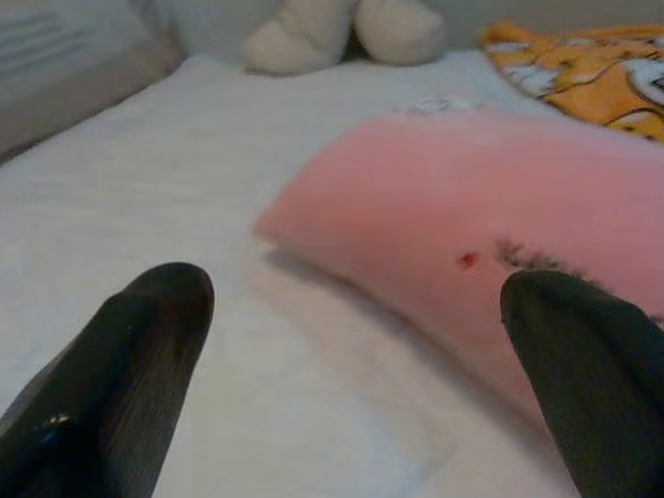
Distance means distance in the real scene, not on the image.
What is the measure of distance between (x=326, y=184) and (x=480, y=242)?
14.9 centimetres

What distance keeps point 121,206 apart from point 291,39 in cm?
61.9

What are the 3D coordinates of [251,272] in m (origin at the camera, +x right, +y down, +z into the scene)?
(-0.075, 0.022, 0.436)

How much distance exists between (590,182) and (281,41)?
0.894 metres

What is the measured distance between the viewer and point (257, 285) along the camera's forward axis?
42.0 cm

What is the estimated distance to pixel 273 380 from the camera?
0.333 meters

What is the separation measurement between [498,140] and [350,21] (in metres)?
0.813

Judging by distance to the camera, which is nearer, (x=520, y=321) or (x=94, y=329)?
(x=94, y=329)

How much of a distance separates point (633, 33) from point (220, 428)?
1202mm

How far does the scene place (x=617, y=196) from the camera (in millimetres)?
243

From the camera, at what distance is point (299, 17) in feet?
3.238

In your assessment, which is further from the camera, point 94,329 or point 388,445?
point 388,445

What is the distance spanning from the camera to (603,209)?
0.239m

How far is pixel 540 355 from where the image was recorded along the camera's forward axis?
91mm

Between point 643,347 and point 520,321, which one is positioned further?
point 520,321

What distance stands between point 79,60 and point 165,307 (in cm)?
98.1

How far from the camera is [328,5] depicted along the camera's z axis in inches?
37.88

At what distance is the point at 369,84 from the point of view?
35.88 inches

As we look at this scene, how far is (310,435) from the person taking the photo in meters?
0.297

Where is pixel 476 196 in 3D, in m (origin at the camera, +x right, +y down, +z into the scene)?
(0.085, -0.031, 0.276)

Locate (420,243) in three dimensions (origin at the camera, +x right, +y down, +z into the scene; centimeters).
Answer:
(5.4, -0.3, 29.0)

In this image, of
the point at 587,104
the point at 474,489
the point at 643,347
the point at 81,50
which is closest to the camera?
the point at 643,347

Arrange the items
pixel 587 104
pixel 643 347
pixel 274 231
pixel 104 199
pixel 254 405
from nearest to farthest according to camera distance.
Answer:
pixel 643 347
pixel 254 405
pixel 274 231
pixel 104 199
pixel 587 104
